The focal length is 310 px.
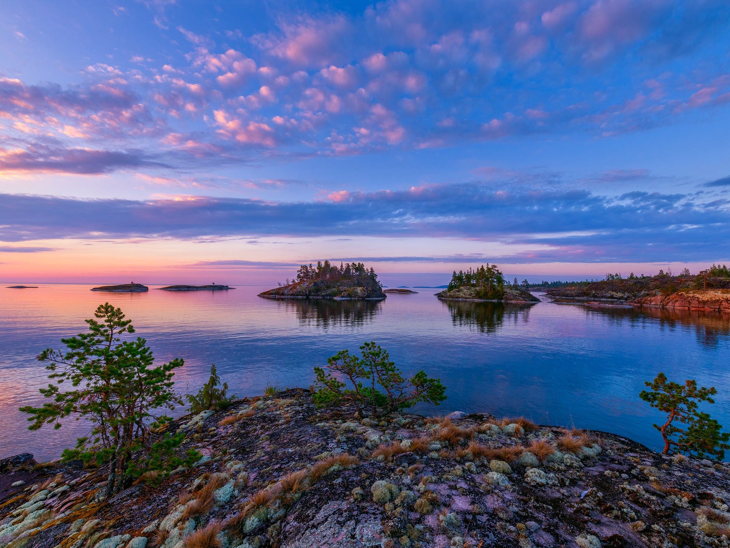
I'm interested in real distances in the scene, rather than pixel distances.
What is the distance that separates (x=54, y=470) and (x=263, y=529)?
15236mm

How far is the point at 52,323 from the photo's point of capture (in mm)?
70567

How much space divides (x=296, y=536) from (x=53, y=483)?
13473mm

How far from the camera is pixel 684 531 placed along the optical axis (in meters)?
7.30

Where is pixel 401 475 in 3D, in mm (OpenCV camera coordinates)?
(1256, 6812, 10128)

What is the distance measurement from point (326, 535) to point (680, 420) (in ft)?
54.9

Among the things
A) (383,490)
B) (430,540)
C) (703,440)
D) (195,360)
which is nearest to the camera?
(430,540)

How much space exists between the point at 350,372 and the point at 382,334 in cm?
4392

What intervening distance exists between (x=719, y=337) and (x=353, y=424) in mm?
81186

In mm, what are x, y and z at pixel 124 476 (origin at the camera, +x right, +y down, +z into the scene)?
(-9201, 7861, 11874)

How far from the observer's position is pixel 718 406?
82.5 feet

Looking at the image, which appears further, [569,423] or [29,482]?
[569,423]

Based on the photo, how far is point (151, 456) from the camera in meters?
10.9

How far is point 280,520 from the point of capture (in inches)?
344

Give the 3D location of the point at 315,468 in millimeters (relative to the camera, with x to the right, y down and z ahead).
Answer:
(-1712, 6836, 10593)

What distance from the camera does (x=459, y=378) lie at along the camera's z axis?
32940 mm

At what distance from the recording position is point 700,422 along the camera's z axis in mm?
13533

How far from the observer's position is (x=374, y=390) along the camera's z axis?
769 inches

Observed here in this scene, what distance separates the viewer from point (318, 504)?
29.7ft

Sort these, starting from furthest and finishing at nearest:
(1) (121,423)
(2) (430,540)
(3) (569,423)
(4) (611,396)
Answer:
(4) (611,396) → (3) (569,423) → (1) (121,423) → (2) (430,540)

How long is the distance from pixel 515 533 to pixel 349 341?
47.5m

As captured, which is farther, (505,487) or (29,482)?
(29,482)
